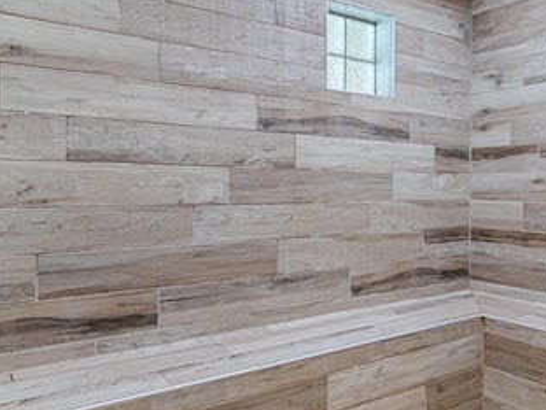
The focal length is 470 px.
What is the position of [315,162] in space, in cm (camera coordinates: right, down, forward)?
(21, -20, 217)

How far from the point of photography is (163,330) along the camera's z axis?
6.20 feet

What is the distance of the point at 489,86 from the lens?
2535 millimetres

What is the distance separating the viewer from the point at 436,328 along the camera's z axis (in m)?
2.07

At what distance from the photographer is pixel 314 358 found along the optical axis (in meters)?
1.78

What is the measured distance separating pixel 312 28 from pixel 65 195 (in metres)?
1.26

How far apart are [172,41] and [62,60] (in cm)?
39

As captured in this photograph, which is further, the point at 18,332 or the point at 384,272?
the point at 384,272

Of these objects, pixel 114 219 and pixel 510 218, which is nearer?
pixel 114 219

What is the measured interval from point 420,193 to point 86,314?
167 cm

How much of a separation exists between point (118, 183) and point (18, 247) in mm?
375

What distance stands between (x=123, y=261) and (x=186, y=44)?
2.85 ft

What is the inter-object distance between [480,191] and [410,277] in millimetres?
669

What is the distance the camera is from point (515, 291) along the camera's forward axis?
7.93 ft

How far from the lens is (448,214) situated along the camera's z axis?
2573 mm

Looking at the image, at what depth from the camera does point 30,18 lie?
5.55 ft

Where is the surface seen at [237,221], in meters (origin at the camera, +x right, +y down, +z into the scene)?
(-0.14, 0.07, 2.01)

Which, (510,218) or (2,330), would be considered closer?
(2,330)

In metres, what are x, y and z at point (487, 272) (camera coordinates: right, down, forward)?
(1.23, 0.39, 2.57)

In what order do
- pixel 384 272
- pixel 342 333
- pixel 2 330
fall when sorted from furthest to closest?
1. pixel 384 272
2. pixel 342 333
3. pixel 2 330

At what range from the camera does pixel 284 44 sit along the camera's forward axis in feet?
6.87

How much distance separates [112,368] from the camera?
66.6 inches

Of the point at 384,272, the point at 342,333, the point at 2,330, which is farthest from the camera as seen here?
the point at 384,272
